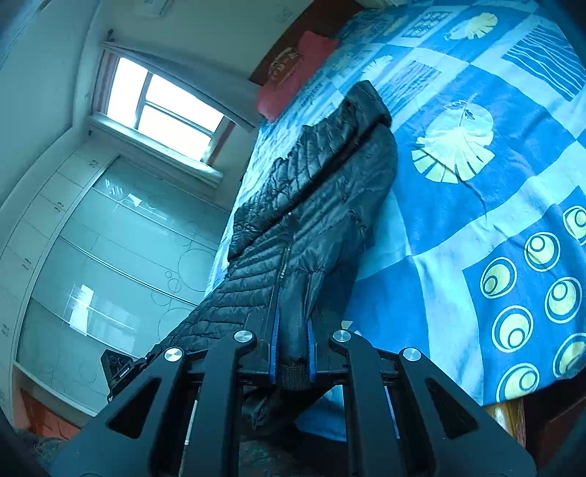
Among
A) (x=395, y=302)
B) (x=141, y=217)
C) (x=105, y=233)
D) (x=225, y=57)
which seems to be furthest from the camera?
(x=141, y=217)

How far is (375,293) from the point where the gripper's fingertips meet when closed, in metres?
0.141

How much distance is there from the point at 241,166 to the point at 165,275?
1.444m

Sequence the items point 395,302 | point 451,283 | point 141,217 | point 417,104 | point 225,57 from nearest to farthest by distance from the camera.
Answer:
point 451,283, point 395,302, point 417,104, point 225,57, point 141,217

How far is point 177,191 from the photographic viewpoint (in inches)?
101.96

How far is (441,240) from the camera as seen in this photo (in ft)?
0.620

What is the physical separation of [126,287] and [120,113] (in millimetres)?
2141

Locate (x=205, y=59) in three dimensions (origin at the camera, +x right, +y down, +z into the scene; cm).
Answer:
(-79.5, -162.3, 146.3)

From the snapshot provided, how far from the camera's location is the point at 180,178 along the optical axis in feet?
8.082

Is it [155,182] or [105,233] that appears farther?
[155,182]

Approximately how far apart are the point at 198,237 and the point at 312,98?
6.860ft

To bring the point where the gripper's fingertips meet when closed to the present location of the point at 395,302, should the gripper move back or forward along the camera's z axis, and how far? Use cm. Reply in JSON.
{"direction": "forward", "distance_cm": 7.7}

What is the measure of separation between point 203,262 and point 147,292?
0.731m

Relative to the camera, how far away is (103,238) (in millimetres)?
1736

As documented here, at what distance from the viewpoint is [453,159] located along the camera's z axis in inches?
7.97

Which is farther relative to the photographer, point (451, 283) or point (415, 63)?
point (415, 63)

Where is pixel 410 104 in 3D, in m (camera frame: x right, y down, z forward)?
(0.204, -0.231, 0.300)

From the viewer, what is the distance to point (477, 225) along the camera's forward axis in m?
0.158

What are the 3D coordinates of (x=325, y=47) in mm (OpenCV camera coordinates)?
(226, -1310, 1132)

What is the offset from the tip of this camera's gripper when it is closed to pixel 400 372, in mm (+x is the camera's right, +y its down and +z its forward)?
(35, 8, -71)

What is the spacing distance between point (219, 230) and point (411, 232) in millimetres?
2707

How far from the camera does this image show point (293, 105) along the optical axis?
3.887 ft

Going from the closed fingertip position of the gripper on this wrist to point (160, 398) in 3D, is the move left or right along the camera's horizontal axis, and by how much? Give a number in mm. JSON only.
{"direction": "left", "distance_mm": 39}

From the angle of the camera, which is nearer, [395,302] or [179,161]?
[395,302]

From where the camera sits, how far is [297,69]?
1273 mm

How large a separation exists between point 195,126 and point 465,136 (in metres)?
2.613

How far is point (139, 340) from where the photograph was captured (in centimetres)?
157.6
